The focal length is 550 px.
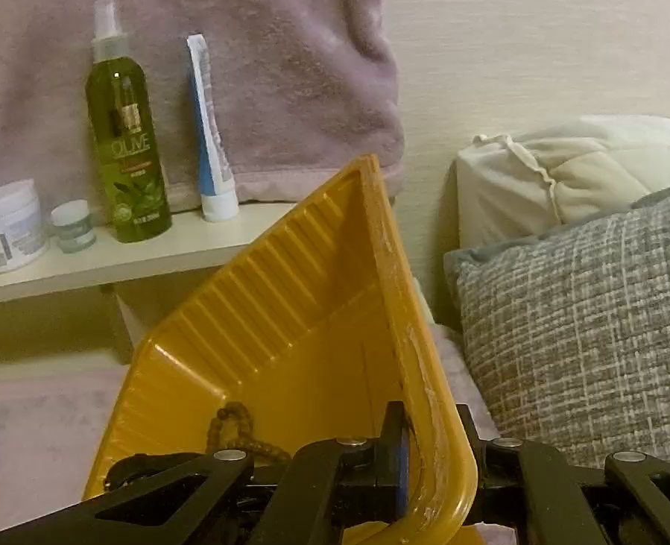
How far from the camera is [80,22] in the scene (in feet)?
1.180

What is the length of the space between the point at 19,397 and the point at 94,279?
13.1cm

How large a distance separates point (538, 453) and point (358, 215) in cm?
24.9

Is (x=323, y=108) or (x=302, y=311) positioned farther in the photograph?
(x=323, y=108)

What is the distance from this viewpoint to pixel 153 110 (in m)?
0.394

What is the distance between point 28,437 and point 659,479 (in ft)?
1.321

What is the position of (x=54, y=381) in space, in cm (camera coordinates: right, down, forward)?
(-23.3, 8.6, 40.7)

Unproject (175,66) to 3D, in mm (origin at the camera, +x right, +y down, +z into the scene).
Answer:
(-123, -152, 383)

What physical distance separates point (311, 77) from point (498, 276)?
19.7 centimetres

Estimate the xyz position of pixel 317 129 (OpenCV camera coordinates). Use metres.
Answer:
(-0.015, -0.108, 0.411)

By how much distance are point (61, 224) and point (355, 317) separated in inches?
9.53

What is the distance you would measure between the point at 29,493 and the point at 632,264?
1.274 feet

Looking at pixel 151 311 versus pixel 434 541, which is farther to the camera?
pixel 151 311

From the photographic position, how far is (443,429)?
4.01 inches

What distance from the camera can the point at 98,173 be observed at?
414 mm

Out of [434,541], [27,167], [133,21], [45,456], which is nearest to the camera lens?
[434,541]

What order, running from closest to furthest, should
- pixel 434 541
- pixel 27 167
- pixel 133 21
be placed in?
pixel 434 541, pixel 133 21, pixel 27 167

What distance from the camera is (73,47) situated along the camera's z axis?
1.207 ft

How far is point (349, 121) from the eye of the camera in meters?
0.408

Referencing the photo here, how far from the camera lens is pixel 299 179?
0.420 metres

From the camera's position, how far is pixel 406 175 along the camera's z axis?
0.483 m

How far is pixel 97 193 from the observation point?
1.379 feet

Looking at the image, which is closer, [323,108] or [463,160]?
[323,108]
